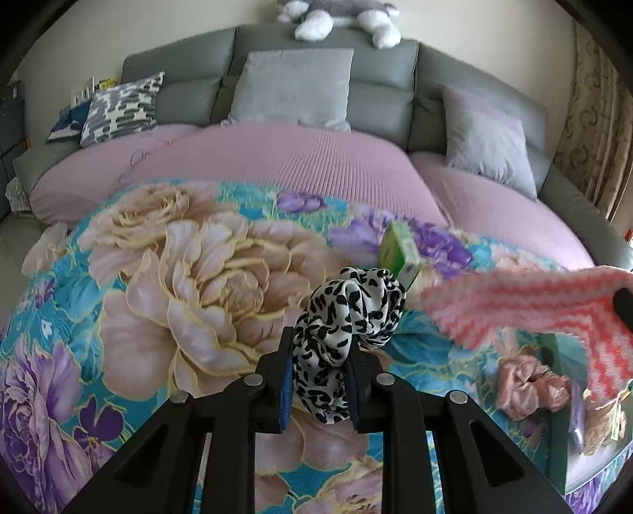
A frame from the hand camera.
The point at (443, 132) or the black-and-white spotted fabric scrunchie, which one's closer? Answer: The black-and-white spotted fabric scrunchie.
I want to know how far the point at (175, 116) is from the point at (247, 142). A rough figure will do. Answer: About 62 centimetres.
